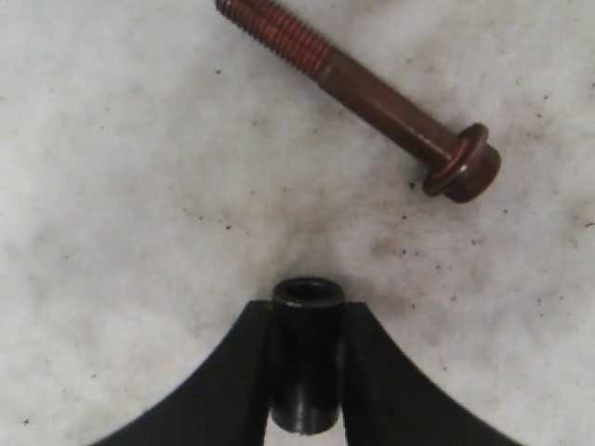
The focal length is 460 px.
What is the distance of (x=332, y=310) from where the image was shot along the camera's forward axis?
10.5 centimetres

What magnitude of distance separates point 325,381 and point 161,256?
5.2 cm

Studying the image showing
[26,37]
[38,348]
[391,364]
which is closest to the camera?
[391,364]

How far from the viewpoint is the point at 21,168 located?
11.3cm

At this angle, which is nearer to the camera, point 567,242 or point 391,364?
point 391,364

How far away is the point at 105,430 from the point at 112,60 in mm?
103

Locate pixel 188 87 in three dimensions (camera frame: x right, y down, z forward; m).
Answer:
(-0.026, -0.028, 0.110)

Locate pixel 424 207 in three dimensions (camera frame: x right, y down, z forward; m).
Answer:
(0.033, 0.001, 0.120)

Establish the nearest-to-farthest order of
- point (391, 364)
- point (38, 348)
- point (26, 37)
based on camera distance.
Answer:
1. point (391, 364)
2. point (26, 37)
3. point (38, 348)

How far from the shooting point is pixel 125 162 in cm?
11.4

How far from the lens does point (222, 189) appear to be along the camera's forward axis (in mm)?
117

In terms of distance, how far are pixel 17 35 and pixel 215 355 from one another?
0.276 feet

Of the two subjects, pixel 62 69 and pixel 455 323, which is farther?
pixel 455 323

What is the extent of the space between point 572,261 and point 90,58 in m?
0.133

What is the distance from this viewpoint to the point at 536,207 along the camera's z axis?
0.399ft

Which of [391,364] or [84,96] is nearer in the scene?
[391,364]

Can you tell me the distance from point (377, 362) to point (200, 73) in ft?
0.246

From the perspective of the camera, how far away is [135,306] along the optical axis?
12.4 cm

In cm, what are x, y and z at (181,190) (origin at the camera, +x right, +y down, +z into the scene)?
(-3.0, -0.3, 11.7)

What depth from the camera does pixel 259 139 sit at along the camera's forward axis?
11.4 centimetres

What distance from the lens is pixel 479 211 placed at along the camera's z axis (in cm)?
12.1

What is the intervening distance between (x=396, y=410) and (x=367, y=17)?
0.083 m

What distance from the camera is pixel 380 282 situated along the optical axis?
125 mm
